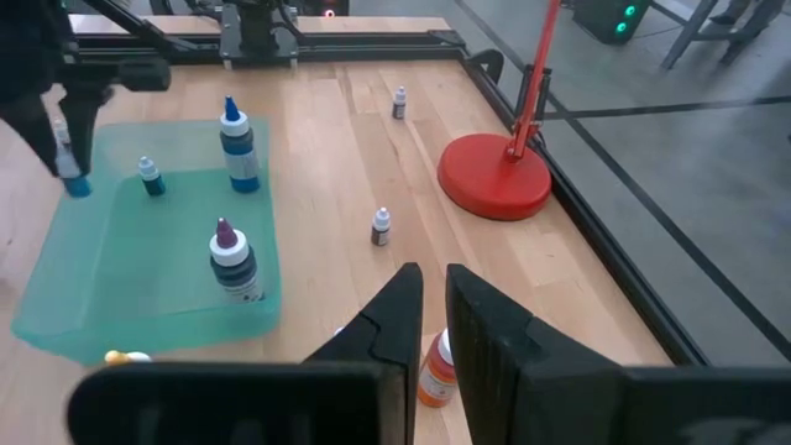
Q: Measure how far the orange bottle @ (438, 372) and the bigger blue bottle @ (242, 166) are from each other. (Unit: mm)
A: about 304 mm
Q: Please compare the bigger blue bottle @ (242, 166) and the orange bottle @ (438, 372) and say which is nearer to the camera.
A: the orange bottle
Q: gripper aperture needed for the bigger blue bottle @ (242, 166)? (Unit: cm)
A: about 3.2 cm
